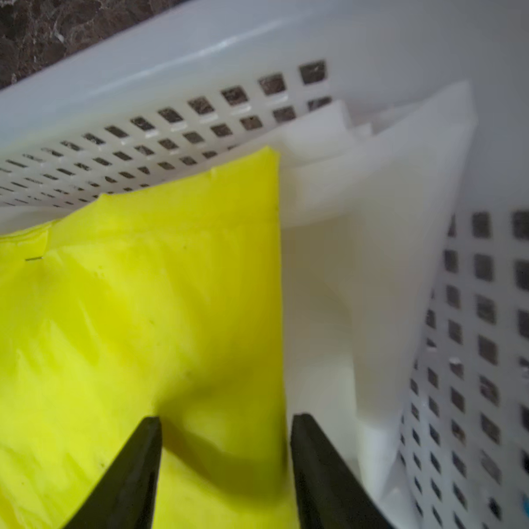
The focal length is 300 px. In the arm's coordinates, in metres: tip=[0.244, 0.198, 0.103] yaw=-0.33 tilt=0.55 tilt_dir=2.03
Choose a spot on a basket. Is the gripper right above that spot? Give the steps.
Basket: at (0, 147)
Where the gripper would land: (223, 434)
Gap right in the image ≈ -0.078 m
Gap up in the image ≈ 0.088 m
Image right, in the arm's axes = (cos(yaw), sin(yaw)) = (cos(-0.33), sin(-0.33)) = (0.946, -0.324)
Image up, in the arm's axes = (-sin(yaw), cos(yaw)) = (0.324, 0.946)
Move = gap right * image right + gap up * image up = -0.078 * (0.946, -0.324) + 0.088 * (0.324, 0.946) = (-0.045, 0.109) m
Target = tip + move = (0.244, 0.198) + (-0.045, 0.109) = (0.199, 0.307) m
Distance to move = sqrt((-0.045)^2 + 0.109^2) = 0.118 m
Lined up (within 0.02 m)? 0.118 >= 0.02, so no
